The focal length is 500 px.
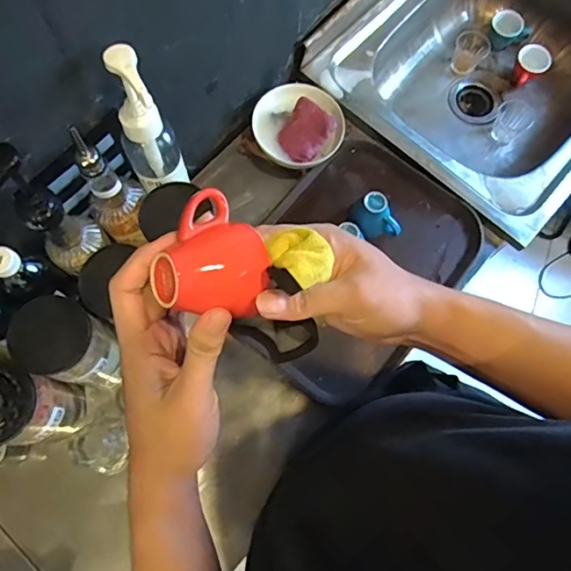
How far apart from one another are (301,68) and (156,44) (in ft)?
1.172

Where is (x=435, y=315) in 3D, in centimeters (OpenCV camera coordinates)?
(10.3, 2.1, 34.5)

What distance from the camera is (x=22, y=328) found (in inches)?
22.77

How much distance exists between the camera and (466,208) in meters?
0.812

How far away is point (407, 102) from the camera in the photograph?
1.023 meters

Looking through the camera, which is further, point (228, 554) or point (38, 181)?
point (228, 554)

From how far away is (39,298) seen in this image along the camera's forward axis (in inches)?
23.51

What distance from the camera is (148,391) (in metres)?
0.311

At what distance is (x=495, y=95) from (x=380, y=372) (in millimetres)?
678

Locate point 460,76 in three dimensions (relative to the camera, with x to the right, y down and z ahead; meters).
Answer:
(0.361, -0.430, 1.030)

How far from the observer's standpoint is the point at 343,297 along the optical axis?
315mm

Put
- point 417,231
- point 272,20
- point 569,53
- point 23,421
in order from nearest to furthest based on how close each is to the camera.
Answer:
point 23,421 < point 272,20 < point 417,231 < point 569,53

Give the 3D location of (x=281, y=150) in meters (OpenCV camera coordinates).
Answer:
(-0.006, -0.214, 0.794)

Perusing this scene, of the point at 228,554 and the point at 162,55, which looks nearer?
the point at 162,55

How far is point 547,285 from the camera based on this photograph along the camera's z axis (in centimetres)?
154.8

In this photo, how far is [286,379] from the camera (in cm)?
73.7

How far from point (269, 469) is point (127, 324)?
0.461m

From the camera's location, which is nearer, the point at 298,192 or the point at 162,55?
the point at 162,55

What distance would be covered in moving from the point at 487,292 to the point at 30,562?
53.09 inches

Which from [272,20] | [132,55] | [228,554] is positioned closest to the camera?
[132,55]

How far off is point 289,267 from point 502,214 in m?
0.624

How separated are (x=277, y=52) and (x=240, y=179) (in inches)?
8.10

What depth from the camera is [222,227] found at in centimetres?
32.9
